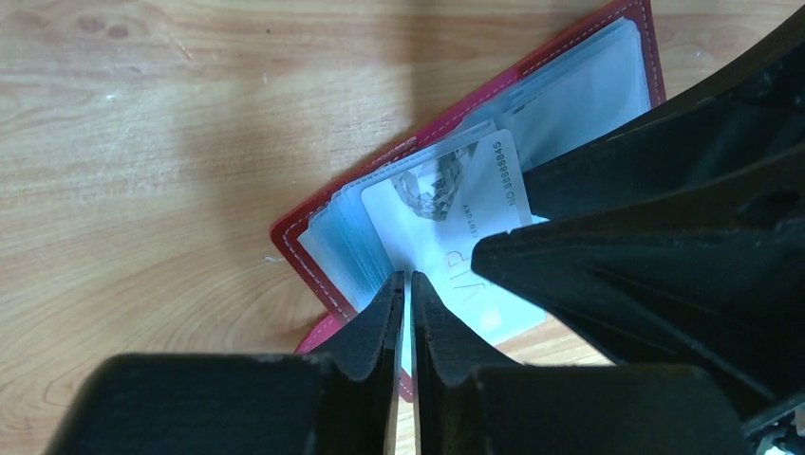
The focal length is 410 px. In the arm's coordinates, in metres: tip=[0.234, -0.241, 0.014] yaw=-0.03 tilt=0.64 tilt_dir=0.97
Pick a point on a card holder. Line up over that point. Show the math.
Card holder: at (549, 97)
Spot straight below the gripper: (397, 269)
Offset right in the image ≈ 0.054 m
Offset up in the image ≈ 0.064 m
Image right, in the arm's axes = (cos(yaw), sin(yaw)) = (cos(-0.03), sin(-0.03)) = (1.000, -0.030)
Image up, in the arm's axes = (-sin(yaw), cos(yaw)) = (0.030, 1.000)
Move = offset right * image right + offset up * image up = 0.054 * (1.000, -0.030) + 0.064 * (0.030, 1.000) = (0.056, 0.062) m
New position = tip + move = (0.234, -0.241) + (0.056, 0.062) = (0.290, -0.179) m
Length of the move = sqrt(0.056^2 + 0.062^2) = 0.084 m
Lined up before moving (within 0.02 m)? 0.084 >= 0.02, so no
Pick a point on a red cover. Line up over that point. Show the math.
Red cover: at (283, 239)
Spot straight below the gripper: (397, 269)
Offset right in the image ≈ -0.041 m
Offset up in the image ≈ 0.019 m
Image right, in the arm's axes = (cos(yaw), sin(yaw)) = (cos(-0.03), sin(-0.03)) = (1.000, -0.030)
Image up, in the arm's axes = (-sin(yaw), cos(yaw)) = (0.030, 1.000)
Move = offset right * image right + offset up * image up = -0.041 * (1.000, -0.030) + 0.019 * (0.030, 1.000) = (-0.040, 0.020) m
New position = tip + move = (0.234, -0.241) + (-0.040, 0.020) = (0.194, -0.221) m
Length of the move = sqrt((-0.040)^2 + 0.020^2) = 0.045 m
Lined up before moving (within 0.02 m)? 0.045 >= 0.02, so no
